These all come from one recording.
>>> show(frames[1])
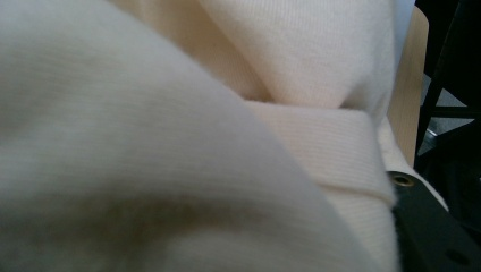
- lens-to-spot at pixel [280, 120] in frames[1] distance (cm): 7.2
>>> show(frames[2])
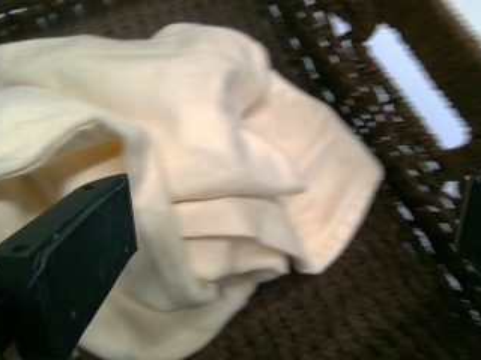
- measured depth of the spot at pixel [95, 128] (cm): 12.2
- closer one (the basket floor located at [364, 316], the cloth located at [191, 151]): cloth
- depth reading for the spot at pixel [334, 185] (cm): 18.9
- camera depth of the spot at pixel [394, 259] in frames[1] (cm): 6.2
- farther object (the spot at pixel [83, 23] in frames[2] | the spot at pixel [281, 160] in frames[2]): spot at pixel [83, 23] in frames[2]
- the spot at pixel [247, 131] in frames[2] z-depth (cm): 16.1
